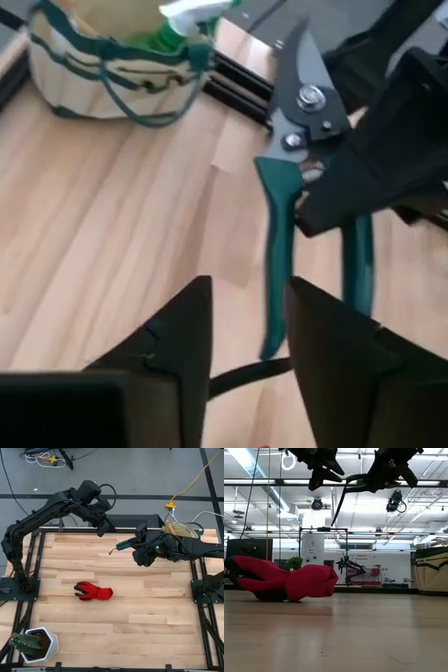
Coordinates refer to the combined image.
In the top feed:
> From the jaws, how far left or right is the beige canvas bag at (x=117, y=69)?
106 millimeters left
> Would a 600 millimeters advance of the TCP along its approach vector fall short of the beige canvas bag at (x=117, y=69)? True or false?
false
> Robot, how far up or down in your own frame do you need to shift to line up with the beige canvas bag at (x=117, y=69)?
67 millimeters up
